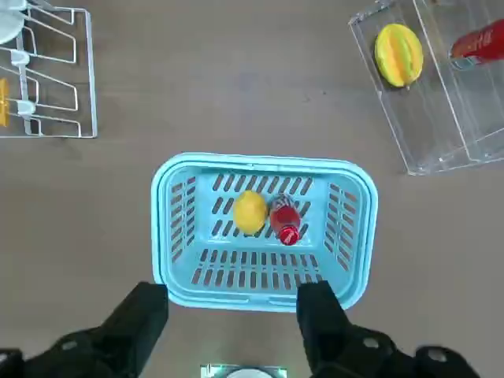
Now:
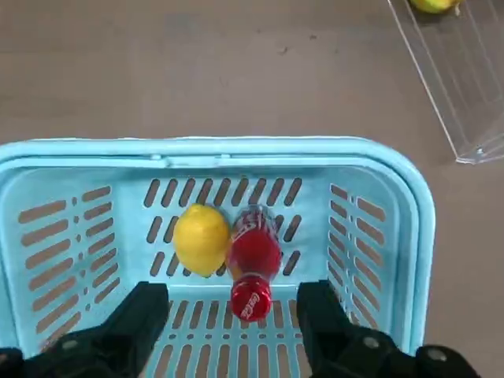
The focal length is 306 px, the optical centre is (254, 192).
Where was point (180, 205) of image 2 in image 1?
[235, 190]
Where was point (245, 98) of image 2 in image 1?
[281, 127]
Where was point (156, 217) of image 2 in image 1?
[219, 198]
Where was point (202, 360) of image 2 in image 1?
[252, 278]
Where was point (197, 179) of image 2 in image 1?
[247, 176]
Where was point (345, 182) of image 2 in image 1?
[338, 182]
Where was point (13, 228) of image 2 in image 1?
[169, 195]
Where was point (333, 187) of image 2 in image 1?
[331, 184]
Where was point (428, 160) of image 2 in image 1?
[391, 171]
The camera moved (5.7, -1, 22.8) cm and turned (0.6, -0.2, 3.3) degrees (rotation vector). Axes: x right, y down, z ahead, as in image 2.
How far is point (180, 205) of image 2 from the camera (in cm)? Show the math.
In image 1: (235, 190)
Lens distortion: small
Without the rotation = (235, 190) rotated by (-0.6, 0.2, -3.3) degrees = (236, 194)
Parallax in x = 236 - 180 = 56 px
Pixels from centre = 236 - 254 = -18 px
Depth = (focal length * move right - pixels from centre * move ahead) / parallax = (306 * 5.7 - (-18) * 22.8) / 56 = (1744.2 - (-410.4)) / 56 = 2154.6 / 56 = 38.5 cm
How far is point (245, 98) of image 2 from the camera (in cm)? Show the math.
In image 1: (281, 127)
Lens distortion: small
Without the rotation = (281, 127) rotated by (-0.6, 0.2, -3.3) degrees = (278, 129)
Parallax in x = 278 - 245 = 33 px
Pixels from centre = 278 - 254 = 24 px
Depth = (focal length * move right - pixels from centre * move ahead) / parallax = (306 * 5.7 - 24 * 22.8) / 33 = (1744.2 - 547.2) / 33 = 1197 / 33 = 36.3 cm
